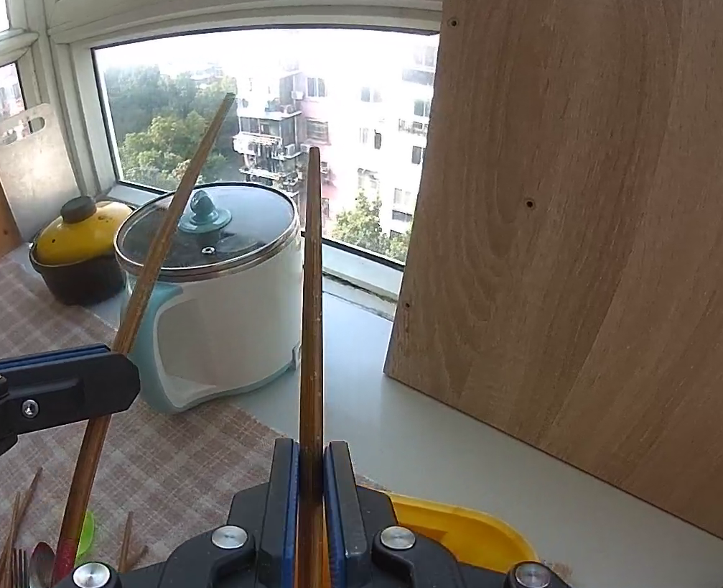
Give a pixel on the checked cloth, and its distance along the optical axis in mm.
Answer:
(185, 447), 350 mm

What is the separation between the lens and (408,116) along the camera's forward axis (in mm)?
449

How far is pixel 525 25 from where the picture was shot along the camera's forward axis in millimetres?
255

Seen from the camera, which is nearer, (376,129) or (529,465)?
(529,465)

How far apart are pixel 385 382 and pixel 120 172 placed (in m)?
0.68

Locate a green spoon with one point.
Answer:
(88,530)

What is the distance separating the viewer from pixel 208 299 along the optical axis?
1.071 feet

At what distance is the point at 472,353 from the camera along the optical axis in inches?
15.00

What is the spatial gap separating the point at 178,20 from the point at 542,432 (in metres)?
0.62

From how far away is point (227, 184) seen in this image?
0.44 metres

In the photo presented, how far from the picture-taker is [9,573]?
218 mm

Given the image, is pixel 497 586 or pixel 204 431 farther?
pixel 204 431

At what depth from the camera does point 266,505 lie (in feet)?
0.28

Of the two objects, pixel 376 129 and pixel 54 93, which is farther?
pixel 54 93

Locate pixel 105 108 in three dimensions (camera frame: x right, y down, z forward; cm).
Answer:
(-45.9, -36.0, 67.2)

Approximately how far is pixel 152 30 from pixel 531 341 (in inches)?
23.45

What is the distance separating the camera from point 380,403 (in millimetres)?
414

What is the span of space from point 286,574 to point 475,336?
0.33 m

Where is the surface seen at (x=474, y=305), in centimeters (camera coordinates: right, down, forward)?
(9.5, 0.8, 36.3)

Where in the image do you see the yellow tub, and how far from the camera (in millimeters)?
(451, 526), 191 millimeters
